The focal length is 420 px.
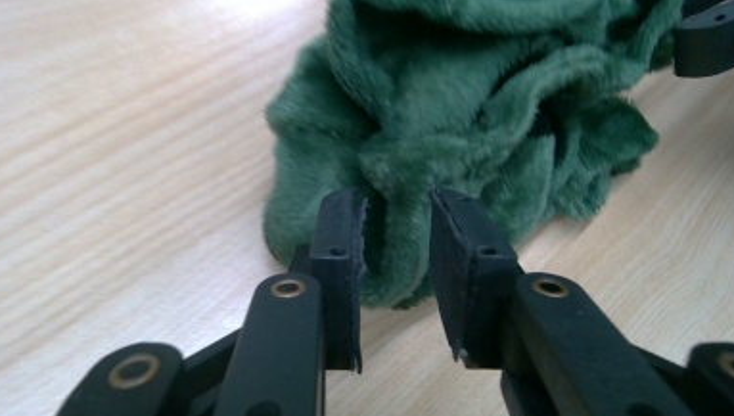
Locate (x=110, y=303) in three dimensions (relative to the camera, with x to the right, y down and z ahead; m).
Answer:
(-0.091, 0.034, 0.144)

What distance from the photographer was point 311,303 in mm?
67

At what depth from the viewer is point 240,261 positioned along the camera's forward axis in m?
0.158

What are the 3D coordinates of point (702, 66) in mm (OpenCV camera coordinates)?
(119, -51, 150)

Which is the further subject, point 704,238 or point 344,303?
point 704,238

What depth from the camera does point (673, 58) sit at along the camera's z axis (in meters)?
0.158

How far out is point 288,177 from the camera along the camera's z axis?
133 mm

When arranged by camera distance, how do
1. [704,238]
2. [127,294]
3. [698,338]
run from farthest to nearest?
1. [704,238]
2. [698,338]
3. [127,294]

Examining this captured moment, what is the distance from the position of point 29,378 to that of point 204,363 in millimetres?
110

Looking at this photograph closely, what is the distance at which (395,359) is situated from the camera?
0.152 meters

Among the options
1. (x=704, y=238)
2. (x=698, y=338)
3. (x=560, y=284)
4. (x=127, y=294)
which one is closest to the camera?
(x=560, y=284)

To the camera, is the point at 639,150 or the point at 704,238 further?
the point at 704,238

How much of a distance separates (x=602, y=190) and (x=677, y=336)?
0.214 ft

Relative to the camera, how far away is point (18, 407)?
0.127 metres

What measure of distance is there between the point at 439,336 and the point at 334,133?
0.085 m

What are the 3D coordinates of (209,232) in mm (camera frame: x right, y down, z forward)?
(-62, 10, 161)

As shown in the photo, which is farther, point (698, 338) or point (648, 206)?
point (648, 206)

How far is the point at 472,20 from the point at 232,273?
0.120 metres

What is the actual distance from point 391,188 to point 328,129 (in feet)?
0.117

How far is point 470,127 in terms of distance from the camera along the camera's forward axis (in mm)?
137

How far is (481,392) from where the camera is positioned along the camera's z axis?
152mm

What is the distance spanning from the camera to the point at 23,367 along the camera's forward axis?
0.432ft

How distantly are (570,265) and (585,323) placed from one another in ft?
0.431
